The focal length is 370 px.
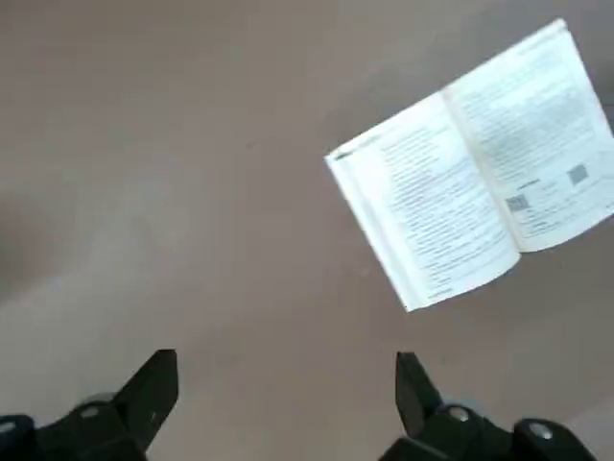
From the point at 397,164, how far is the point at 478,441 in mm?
388

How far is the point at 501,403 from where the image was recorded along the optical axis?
1.763 ft

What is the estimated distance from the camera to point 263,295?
500mm

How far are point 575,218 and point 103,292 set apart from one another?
606mm

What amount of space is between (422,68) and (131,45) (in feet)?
1.158

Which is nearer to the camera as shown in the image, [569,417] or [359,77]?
[359,77]

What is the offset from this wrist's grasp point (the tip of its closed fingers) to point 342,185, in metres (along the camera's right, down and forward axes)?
(0.052, -0.115, 0.322)

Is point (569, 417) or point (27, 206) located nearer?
point (27, 206)

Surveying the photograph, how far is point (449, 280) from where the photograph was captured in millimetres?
477

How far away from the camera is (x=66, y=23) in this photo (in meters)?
0.436

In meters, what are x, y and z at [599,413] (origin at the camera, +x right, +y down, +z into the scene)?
(0.427, 0.261, 0.544)

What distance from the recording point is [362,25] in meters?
0.445

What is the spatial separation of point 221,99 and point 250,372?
36.4 centimetres

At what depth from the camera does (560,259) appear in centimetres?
50.2

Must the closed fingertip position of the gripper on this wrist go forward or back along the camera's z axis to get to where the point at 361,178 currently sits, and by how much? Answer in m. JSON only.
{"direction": "forward", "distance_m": 0.301}

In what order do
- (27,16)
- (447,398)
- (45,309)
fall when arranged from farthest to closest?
(447,398) > (45,309) > (27,16)

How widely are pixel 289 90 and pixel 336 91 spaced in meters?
0.058

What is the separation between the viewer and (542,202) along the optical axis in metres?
0.453

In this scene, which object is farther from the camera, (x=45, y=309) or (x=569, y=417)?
(x=569, y=417)

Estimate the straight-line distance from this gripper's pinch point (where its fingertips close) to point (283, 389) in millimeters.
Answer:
404

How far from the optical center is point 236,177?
0.472 metres

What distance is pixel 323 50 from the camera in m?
0.449

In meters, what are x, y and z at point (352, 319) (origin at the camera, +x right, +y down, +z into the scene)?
(0.060, 0.114, 0.510)

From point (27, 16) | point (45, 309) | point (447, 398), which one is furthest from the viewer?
point (447, 398)

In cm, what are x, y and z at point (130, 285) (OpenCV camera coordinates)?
(-23.6, 6.6, 49.2)

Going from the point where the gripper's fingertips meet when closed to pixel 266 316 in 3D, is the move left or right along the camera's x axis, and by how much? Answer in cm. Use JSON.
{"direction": "left", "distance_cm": 4.9}

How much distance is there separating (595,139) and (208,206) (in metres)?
0.483
